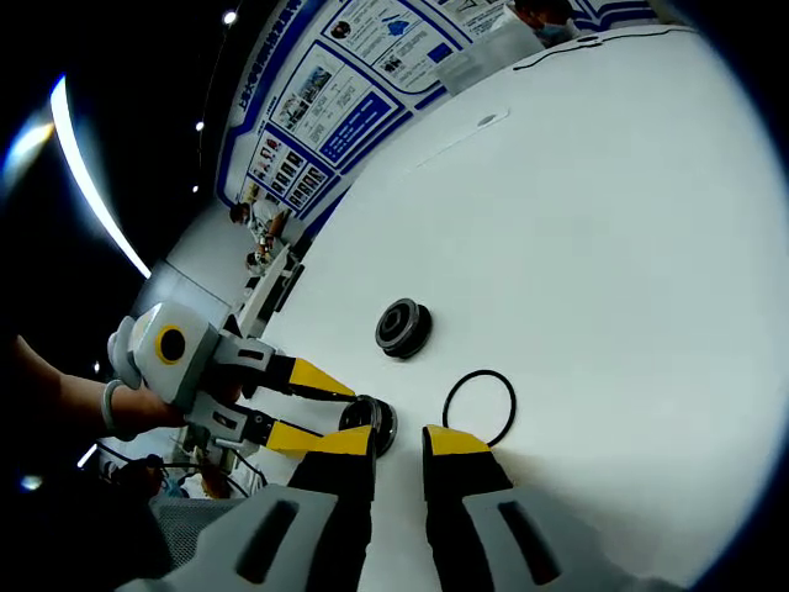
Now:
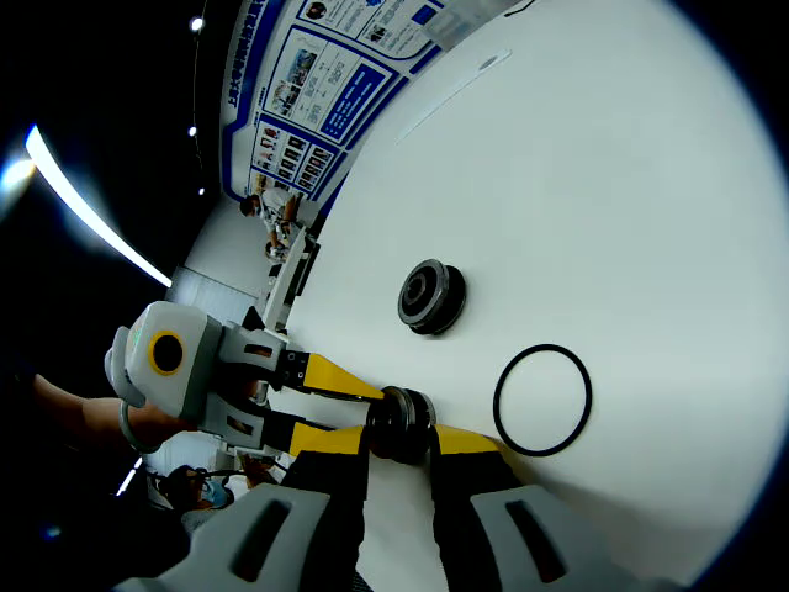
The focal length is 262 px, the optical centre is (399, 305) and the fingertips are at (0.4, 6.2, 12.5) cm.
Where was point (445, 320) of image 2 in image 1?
[412, 347]
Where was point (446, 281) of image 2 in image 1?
[417, 317]
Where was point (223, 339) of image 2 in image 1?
[219, 344]
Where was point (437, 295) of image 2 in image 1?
[408, 327]
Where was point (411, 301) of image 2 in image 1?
[386, 330]
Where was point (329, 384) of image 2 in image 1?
[313, 383]
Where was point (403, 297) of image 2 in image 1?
[381, 326]
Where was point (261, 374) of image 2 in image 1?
[251, 374]
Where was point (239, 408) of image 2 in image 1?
[225, 405]
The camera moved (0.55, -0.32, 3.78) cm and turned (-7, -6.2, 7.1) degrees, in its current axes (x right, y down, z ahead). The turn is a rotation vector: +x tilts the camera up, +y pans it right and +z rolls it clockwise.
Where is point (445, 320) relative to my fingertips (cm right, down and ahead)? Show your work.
In image 1: (412, 347)
Lens distortion: small
Corrected for the turn = (412, 347) rotated by (7, 6.2, -7.1) degrees = (443, 311)
Disparity in y = 311 - 320 = -9 px, too small to triangulate
Estimated depth: about 13.8 cm
Right of the camera = (x - centre x) * depth / focal length = (445 - 399) * 13.8 / 262 = 2.4 cm
Down from the camera = (y - centre y) * depth / focal length = (320 - 305) * 13.8 / 262 = 0.8 cm
From the fingertips = (right, down, depth) - fingertips = (2.4, 0.8, 13.8) - (0.4, 6.2, 12.5) = (2.0, -5.4, 1.3) cm
Between the fingers? no
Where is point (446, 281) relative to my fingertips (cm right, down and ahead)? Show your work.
In image 1: (417, 317)
Lens distortion: small
Corrected for the turn = (417, 317) rotated by (7, 6.2, -7.1) degrees = (445, 281)
Disparity in x = 445 - 446 = -1 px, too small to triangulate
Estimated depth: about 13.5 cm
Right of the camera = (x - centre x) * depth / focal length = (446 - 399) * 13.5 / 262 = 2.4 cm
Down from the camera = (y - centre y) * depth / focal length = (281 - 305) * 13.5 / 262 = -1.2 cm
From the fingertips = (right, down, depth) - fingertips = (2.4, -1.2, 13.5) - (0.4, 6.2, 12.5) = (2.0, -7.4, 1.0) cm
Between the fingers? no
